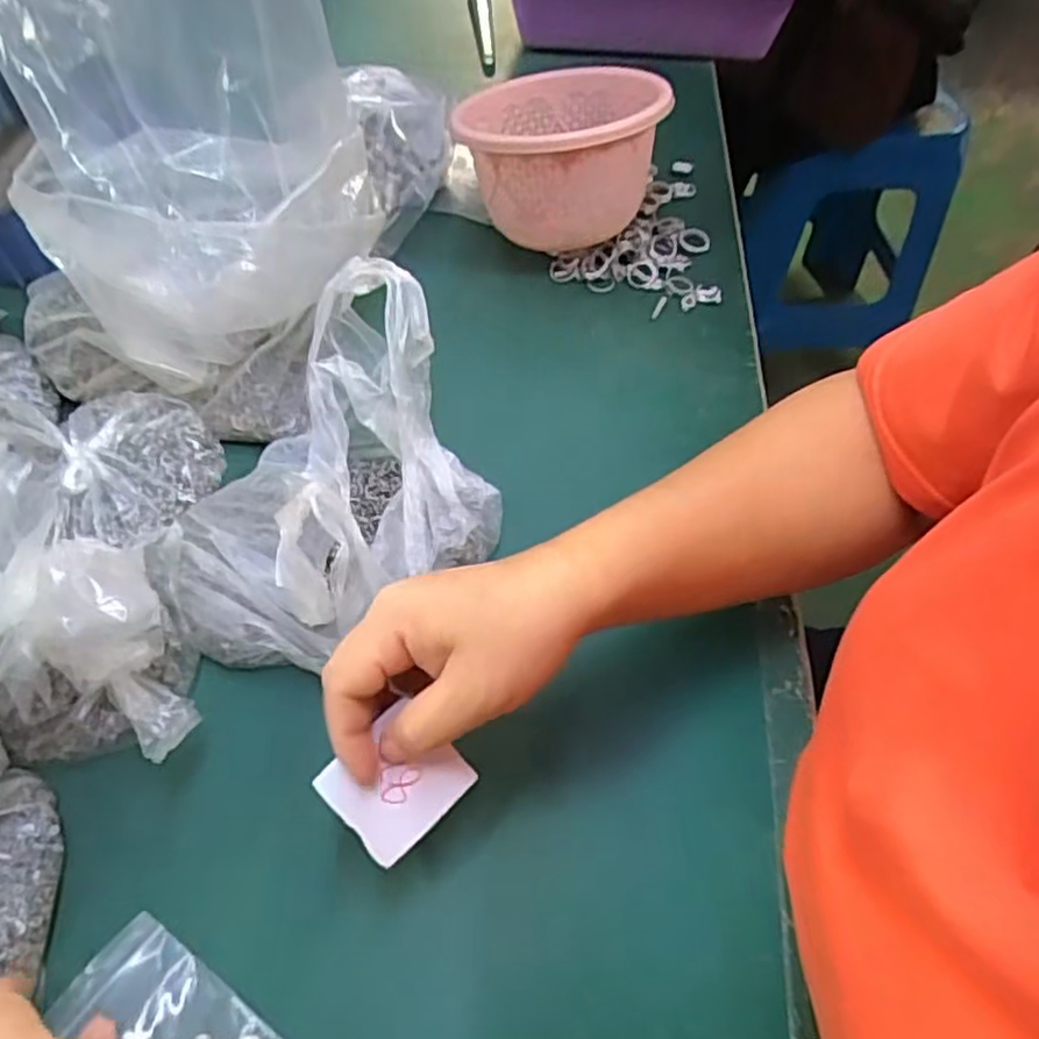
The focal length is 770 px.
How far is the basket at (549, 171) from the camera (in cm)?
55.6
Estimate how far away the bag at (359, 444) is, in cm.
40.8
